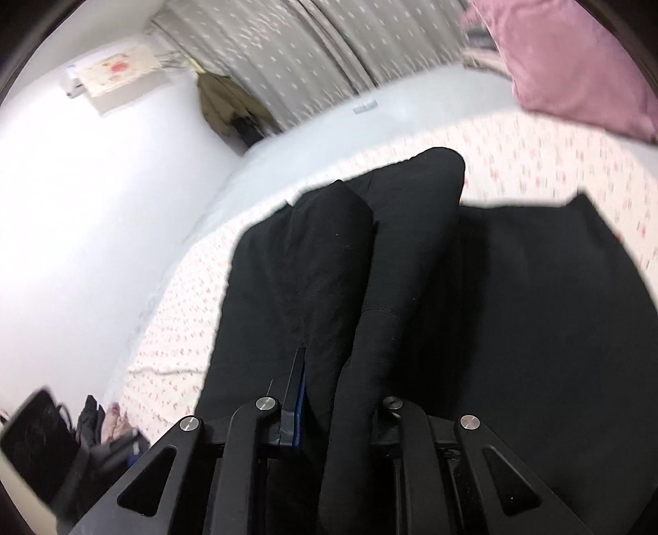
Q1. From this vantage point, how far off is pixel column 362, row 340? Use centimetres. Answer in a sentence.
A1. Relative to the camera, pixel column 362, row 340 sits at a depth of 9.7 centimetres.

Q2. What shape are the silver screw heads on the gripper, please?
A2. The silver screw heads are round.

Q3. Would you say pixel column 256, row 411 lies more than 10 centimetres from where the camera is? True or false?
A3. false

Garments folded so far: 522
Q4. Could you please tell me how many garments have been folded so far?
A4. 522 garments

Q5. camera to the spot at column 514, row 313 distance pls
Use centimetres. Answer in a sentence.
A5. The range from the camera to the spot at column 514, row 313 is 15.0 centimetres.

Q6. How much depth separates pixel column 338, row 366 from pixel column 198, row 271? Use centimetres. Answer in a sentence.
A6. With pixel column 338, row 366 set to zero depth, pixel column 198, row 271 sits at 51.5 centimetres.

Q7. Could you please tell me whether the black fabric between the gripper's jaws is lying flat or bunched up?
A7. The black fabric is bunched up into folds between the jaws.

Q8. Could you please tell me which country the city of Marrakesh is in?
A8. Morocco

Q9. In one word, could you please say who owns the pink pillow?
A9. Unknown

